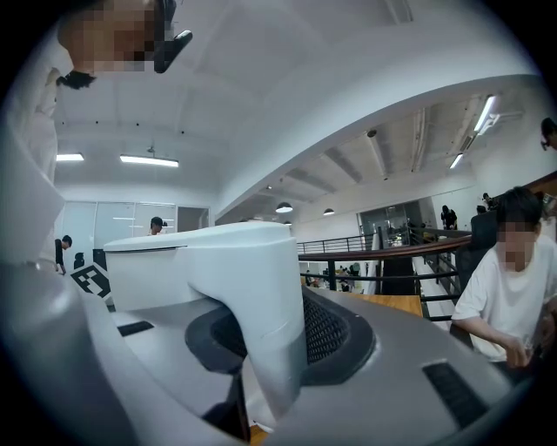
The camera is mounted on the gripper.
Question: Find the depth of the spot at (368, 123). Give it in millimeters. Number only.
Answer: 933

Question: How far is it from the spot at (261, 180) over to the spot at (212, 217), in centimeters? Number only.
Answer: 239.6

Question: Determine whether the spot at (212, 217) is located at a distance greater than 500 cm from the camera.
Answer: Nope

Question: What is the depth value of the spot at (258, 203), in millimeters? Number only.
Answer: 5748

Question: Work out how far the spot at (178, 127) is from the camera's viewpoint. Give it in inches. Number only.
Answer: 81.8

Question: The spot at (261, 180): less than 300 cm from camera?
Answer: Yep

